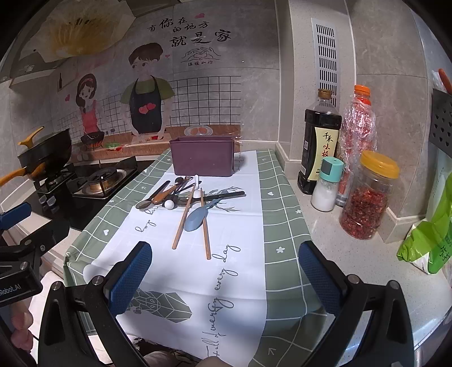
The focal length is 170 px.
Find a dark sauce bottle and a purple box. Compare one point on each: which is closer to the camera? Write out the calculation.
Dark sauce bottle: at (319, 144), depth ≈ 34.8 cm
Purple box: at (202, 156), depth ≈ 48.8 cm
Comparison: 34.8 < 48.8
Closer to the camera: dark sauce bottle
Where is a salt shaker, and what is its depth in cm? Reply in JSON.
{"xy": [328, 185], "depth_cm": 32.8}
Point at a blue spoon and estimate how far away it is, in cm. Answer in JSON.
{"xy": [195, 218], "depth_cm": 33.4}
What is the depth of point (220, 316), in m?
0.17
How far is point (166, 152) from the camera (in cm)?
66.0
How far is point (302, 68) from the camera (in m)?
0.34
